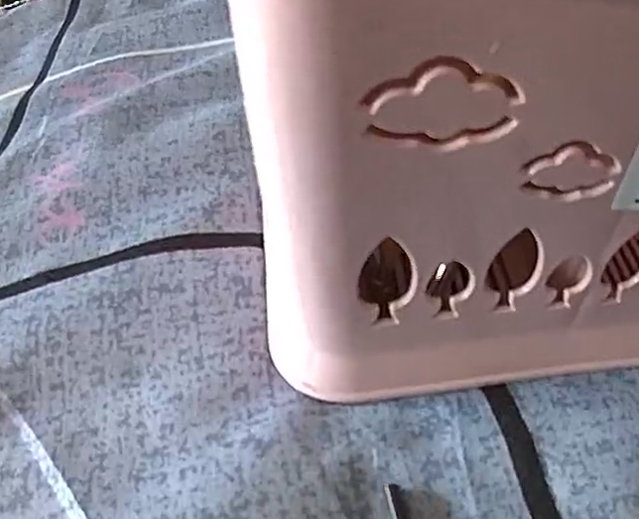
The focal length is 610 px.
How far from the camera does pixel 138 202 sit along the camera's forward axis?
202mm

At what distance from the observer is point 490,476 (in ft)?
0.418

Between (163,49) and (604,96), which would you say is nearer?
(604,96)

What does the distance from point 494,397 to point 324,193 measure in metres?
0.071

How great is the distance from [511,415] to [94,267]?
13.0cm

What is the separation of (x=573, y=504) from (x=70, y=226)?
0.574 feet

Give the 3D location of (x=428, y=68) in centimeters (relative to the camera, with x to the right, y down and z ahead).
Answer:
(1.5, -3.0, 8.9)

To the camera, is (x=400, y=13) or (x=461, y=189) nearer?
(x=400, y=13)

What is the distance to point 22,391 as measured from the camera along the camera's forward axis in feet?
0.501

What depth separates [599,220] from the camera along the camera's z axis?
11.5 cm

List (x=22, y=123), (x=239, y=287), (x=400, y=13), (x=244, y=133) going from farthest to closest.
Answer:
1. (x=22, y=123)
2. (x=244, y=133)
3. (x=239, y=287)
4. (x=400, y=13)

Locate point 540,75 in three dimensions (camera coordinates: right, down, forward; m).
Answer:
(0.033, -0.031, 0.090)

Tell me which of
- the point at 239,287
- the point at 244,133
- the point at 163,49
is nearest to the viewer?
the point at 239,287

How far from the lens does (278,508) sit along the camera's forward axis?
4.93 inches

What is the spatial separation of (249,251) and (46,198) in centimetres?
8.7

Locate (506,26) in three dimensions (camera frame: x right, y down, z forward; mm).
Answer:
(26, -36, 83)

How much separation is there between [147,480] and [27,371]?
0.176ft

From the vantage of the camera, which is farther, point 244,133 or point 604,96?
point 244,133

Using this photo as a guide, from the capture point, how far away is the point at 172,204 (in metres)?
0.199

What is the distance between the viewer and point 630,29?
82mm

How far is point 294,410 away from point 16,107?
0.223m

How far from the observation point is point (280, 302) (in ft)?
0.519

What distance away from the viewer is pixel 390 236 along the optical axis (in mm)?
116
